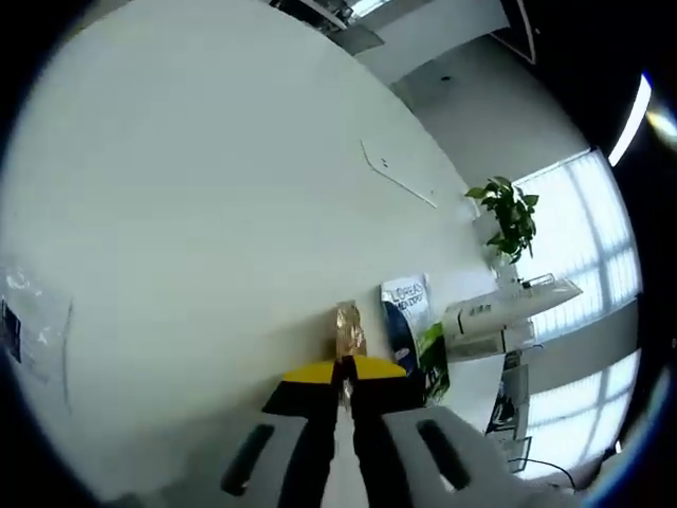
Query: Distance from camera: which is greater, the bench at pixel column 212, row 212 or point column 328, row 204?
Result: Point column 328, row 204.
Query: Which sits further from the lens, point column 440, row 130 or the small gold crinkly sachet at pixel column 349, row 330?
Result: Point column 440, row 130.
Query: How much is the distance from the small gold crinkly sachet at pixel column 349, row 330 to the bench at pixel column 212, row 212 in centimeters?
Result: 10.8 centimeters.
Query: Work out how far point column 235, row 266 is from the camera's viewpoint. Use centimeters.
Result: 11.5 centimeters.
